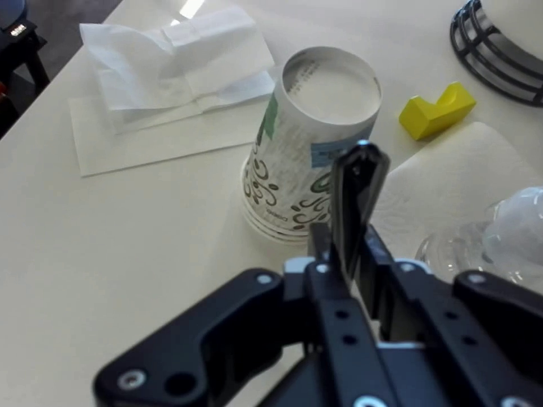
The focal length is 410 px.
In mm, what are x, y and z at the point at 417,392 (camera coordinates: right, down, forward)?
(29, 38, 83)

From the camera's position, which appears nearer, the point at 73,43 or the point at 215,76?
the point at 215,76

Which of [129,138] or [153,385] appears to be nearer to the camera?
[153,385]

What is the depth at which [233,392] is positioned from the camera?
4.28 inches

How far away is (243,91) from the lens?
0.385 m

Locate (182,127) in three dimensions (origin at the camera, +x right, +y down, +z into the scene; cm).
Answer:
(-7.8, -6.7, 36.4)

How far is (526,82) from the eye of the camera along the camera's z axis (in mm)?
437

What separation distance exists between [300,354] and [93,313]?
0.144 meters

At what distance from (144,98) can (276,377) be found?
0.829 ft

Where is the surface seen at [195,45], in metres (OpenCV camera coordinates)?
(-0.071, -0.147, 0.384)

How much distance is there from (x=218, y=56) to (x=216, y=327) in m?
0.332

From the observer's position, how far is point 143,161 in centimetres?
34.3

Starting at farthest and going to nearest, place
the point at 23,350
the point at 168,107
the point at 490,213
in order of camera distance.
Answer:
the point at 168,107 → the point at 23,350 → the point at 490,213

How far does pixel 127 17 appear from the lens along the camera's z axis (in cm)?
41.8

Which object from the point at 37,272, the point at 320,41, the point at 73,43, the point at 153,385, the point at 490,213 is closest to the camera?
the point at 153,385

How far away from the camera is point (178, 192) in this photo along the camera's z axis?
1.103 ft

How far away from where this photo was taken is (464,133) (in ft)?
1.287

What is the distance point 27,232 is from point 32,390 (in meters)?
0.110

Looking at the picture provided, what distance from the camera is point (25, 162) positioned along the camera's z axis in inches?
12.91

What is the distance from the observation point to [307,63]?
24.7cm

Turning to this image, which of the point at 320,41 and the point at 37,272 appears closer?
the point at 37,272

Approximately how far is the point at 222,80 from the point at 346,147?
0.187 meters
